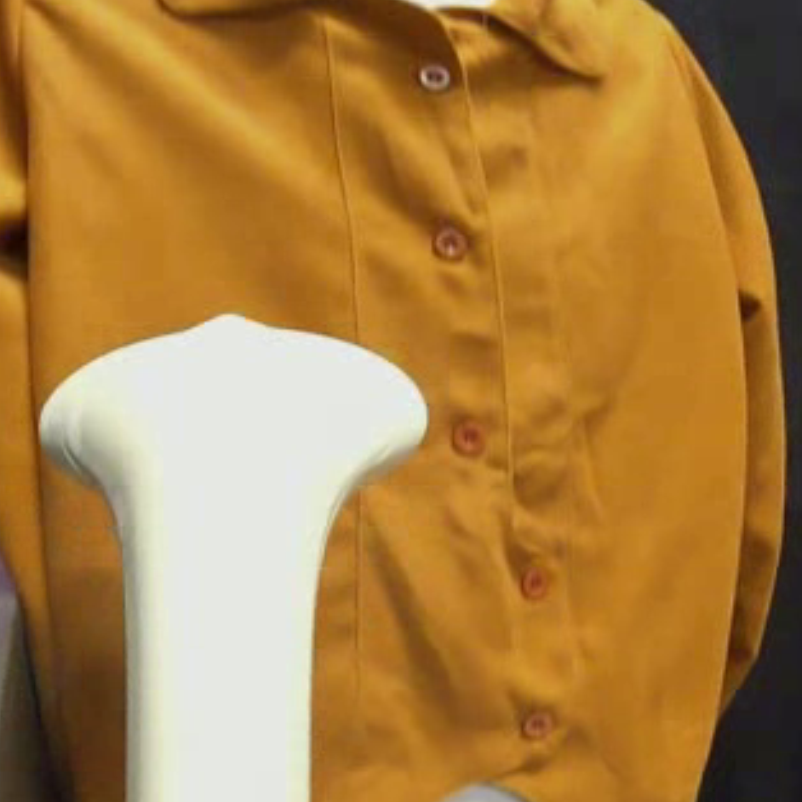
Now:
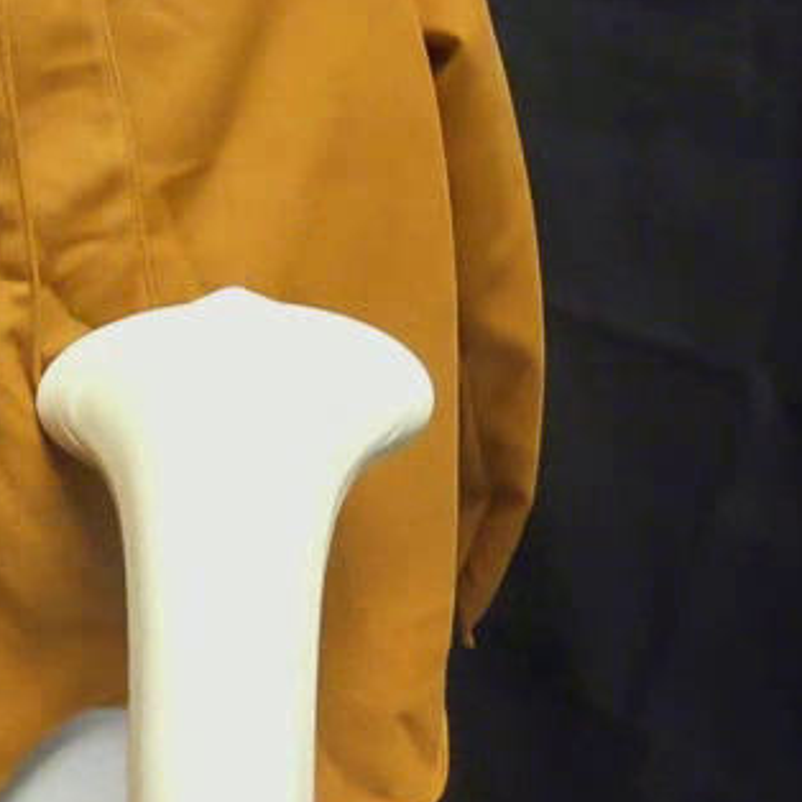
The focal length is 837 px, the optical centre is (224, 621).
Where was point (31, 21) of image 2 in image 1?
[510, 263]
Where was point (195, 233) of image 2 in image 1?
[599, 451]
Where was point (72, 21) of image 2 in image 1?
[535, 270]
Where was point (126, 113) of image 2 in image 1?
[567, 355]
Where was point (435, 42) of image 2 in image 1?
[744, 302]
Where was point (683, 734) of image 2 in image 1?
out of view
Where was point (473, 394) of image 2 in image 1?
[742, 578]
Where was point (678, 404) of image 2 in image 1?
out of view
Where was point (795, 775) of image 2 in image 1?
out of view
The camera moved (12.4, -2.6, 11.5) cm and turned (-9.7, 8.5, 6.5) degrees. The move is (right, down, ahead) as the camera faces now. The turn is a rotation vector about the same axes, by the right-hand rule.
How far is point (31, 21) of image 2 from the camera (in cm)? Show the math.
Match in image 1: (510, 263)
Lens distortion: too large to triangulate
Estimated depth ≈ 20.2 cm
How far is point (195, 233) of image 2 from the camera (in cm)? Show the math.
Match in image 1: (599, 451)
Lens distortion: too large to triangulate
Estimated depth ≈ 26.1 cm
